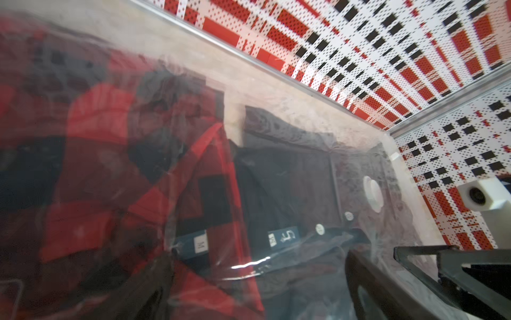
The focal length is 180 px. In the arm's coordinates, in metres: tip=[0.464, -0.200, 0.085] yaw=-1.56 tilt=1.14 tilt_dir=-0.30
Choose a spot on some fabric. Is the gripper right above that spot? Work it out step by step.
Fabric: at (116, 158)
Spot straight below the gripper: (216, 266)
Gap right in the picture ≈ -0.083 m
Gap up in the picture ≈ 0.059 m
Picture right, in the arm's axes = (cos(yaw), sin(yaw)) = (cos(-1.56), sin(-1.56)) = (0.011, -1.000)
Picture up, in the arm's axes = (-sin(yaw), cos(yaw)) = (1.000, 0.011)
Move = gap right × picture right + gap up × picture up = -0.083 × (0.011, -1.000) + 0.059 × (1.000, 0.011) = (0.058, 0.084) m
New position = tip + move = (0.464, -0.200) + (0.058, 0.084) = (0.522, -0.116) m
Length of the move = √(0.058² + 0.084²) = 0.102 m
Lined up (within 0.02 m)? 0.102 ≥ 0.02, so no
